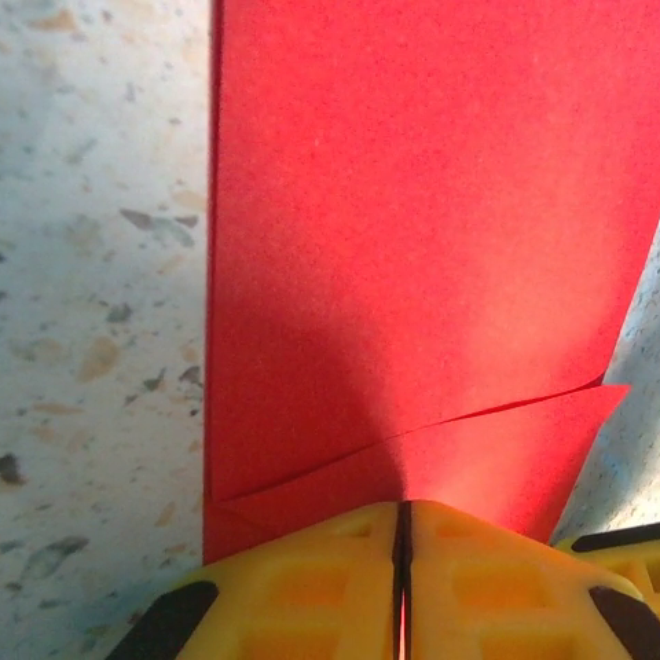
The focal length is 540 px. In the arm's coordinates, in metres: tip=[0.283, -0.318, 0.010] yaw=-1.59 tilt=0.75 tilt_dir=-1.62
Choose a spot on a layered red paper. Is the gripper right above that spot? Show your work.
Layered red paper: at (444, 172)
Spot straight below the gripper: (395, 520)
Gap right in the picture ≈ 0.008 m
Gap up in the picture ≈ 0.059 m
Picture right, in the arm's axes = (cos(yaw), sin(yaw)) = (cos(-1.59), sin(-1.59)) = (-0.019, -1.000)
Picture up, in the arm's axes = (-sin(yaw), cos(yaw)) = (1.000, -0.019)
Move = gap right × picture right + gap up × picture up = 0.008 × (-0.019, -1.000) + 0.059 × (1.000, -0.019) = (0.059, -0.009) m
New position = tip + move = (0.283, -0.318) + (0.059, -0.009) = (0.342, -0.327) m
Distance to move = √(0.059² + (-0.009)²) = 0.060 m
Lined up (within 0.02 m)? 0.060 ≥ 0.02, so no
